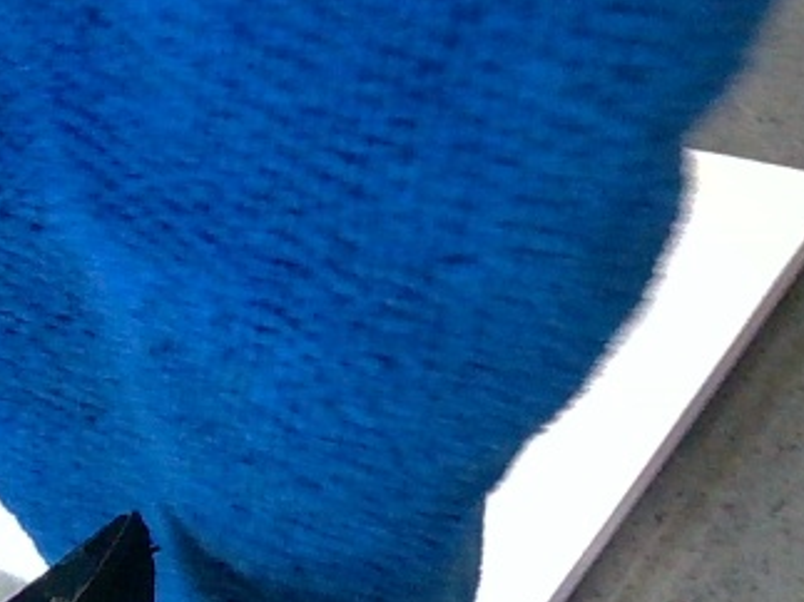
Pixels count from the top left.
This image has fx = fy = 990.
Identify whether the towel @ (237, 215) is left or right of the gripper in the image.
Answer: left
